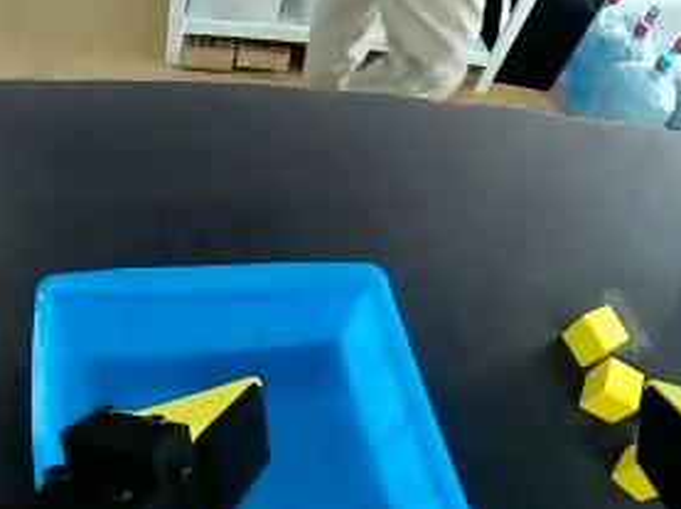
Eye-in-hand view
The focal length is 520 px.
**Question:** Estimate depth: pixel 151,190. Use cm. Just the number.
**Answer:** 33.5

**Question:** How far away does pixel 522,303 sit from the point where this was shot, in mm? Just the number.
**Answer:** 355

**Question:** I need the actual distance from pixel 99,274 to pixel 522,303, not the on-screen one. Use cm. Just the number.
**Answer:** 27.7

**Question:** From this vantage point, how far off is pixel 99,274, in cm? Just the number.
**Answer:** 22.0

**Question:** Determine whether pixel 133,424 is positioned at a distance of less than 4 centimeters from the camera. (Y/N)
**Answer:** N

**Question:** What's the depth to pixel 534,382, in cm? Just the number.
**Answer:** 31.8

